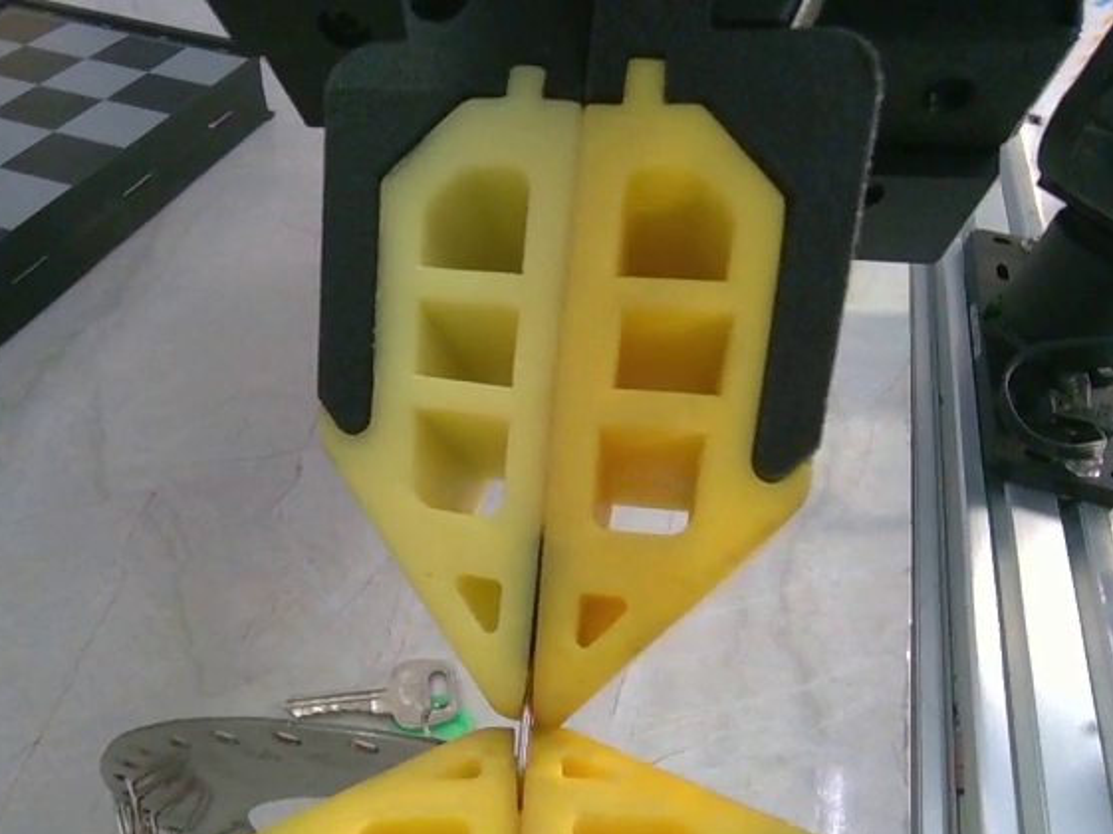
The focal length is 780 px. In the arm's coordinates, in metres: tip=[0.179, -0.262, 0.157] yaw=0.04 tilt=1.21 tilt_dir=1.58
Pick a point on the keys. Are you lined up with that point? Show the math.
Keys: pixel (370, 699)
Spot straight below the gripper: (521, 774)
Gap right in the image: about -0.038 m
Gap up in the image: about 0.080 m
Image right, in the arm's axes = (cos(yaw), sin(yaw)) = (cos(0.04), sin(0.04)) = (0.999, 0.040)
Image up, in the arm's axes = (-sin(yaw), cos(yaw)) = (-0.040, 0.999)
Move = gap right * image right + gap up * image up = -0.038 * (0.999, 0.040) + 0.080 * (-0.040, 0.999) = (-0.041, 0.078) m
Goal = tip + move = (0.179, -0.262) + (-0.041, 0.078) = (0.138, -0.184) m
Distance to move = sqrt((-0.041)^2 + 0.078^2) = 0.088 m
Lined up (within 0.02 m)? 0.088 >= 0.02, so no
